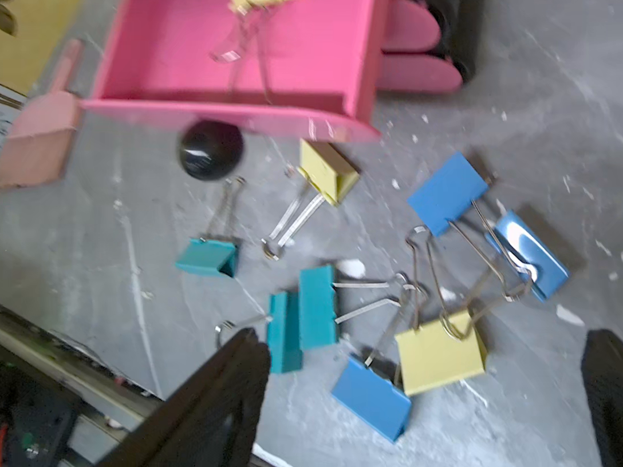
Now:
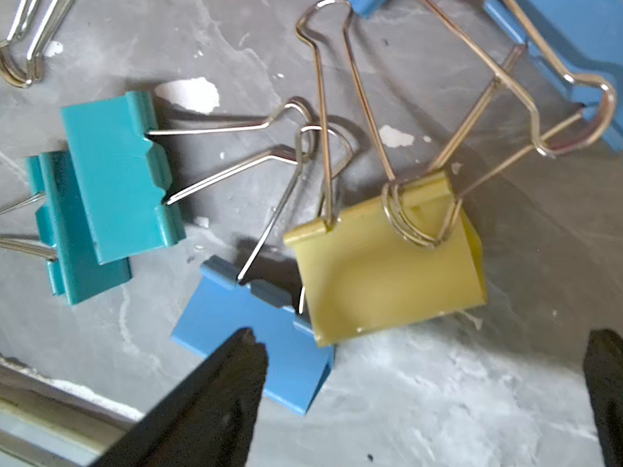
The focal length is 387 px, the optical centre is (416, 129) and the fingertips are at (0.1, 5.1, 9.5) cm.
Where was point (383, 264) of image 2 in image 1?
[438, 349]
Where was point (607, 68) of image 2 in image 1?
[533, 265]
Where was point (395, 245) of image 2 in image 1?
[444, 339]
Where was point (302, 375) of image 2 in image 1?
[393, 419]
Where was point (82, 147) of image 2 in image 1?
[304, 289]
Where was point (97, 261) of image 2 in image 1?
[299, 348]
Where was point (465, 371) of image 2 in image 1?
[479, 435]
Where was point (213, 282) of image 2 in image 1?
[354, 364]
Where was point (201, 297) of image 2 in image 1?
[346, 373]
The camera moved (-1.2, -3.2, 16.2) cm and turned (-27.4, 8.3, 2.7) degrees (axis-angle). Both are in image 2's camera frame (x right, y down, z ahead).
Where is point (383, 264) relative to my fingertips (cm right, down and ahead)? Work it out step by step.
In image 1: (438, 349)
Lens distortion: small, but non-square pixels can throw off triangulation
Depth by eye ≈ 10.8 cm
Right of the camera ≈ -0.9 cm
Down from the camera ≈ 3.5 cm
Offset = (right, down, depth) - fingertips = (-0.9, 3.5, 10.8) - (0.1, 5.1, 9.5) = (-1.0, -1.6, 1.3) cm
Would the fingertips close on that exact spot? no
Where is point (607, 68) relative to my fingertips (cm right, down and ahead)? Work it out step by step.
In image 1: (533, 265)
Lens distortion: small
With the camera's turn undone = (533, 265) rotated by (27.4, -8.3, -2.7) degrees = (471, 69)
Shift in x = 471 - 607 = -136 px
Pixels from centre = 471 - 416 = 55 px
Depth = (focal length × move right - pixels from centre × move ahead) / shift = (387 × (-1.2) - 55 × 16.2) / (-136) = (-464.4 - 891) / (-136) = -1355.4 / (-136) = 10.0 cm
Right of the camera = (x - centre x) × depth / focal length = (607 - 416) × 10.0 / 387 = 4.9 cm
Down from the camera = (y - centre y) × depth / focal length = (68 - 129) × 10.0 / 387 = -1.6 cm
Offset = (right, down, depth) - fingertips = (4.9, -1.6, 10.0) - (0.1, 5.1, 9.5) = (4.8, -6.7, 0.5) cm
Would the fingertips close on that exact spot? no
